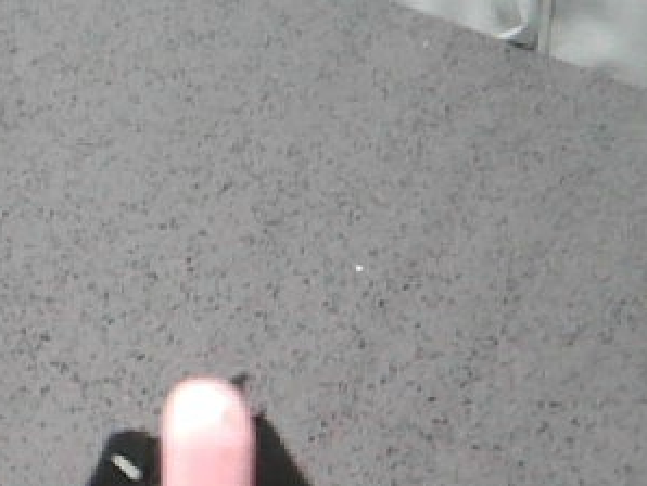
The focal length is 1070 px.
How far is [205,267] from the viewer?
16.06 inches

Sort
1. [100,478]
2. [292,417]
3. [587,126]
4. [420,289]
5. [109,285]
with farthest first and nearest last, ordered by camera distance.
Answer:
1. [587,126]
2. [420,289]
3. [109,285]
4. [292,417]
5. [100,478]

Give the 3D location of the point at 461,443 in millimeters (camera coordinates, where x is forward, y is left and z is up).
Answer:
(369, -45, -67)

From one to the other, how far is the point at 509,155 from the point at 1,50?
240 mm

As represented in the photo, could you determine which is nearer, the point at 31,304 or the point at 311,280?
the point at 31,304

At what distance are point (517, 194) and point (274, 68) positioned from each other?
5.12 inches

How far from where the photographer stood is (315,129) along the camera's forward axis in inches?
19.18

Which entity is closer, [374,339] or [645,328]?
[374,339]

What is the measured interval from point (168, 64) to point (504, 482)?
0.255 metres

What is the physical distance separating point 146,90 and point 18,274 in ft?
0.436

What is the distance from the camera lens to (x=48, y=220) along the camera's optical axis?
41.3 centimetres

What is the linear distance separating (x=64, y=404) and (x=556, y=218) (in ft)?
0.745

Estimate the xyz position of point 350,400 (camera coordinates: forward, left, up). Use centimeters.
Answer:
(37.4, -0.9, -5.4)

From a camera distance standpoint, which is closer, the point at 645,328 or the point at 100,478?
the point at 100,478

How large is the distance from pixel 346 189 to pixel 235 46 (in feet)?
0.374

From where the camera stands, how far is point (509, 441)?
374mm

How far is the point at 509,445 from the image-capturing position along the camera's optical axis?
37.2 cm

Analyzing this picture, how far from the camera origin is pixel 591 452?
37.7cm

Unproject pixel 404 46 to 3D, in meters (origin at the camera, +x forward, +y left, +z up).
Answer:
(0.550, -0.041, 0.099)

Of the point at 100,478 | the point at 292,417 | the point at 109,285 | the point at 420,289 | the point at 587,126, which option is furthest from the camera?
the point at 587,126

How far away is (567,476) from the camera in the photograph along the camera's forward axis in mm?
367

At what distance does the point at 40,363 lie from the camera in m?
0.360

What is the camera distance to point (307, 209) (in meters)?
0.444
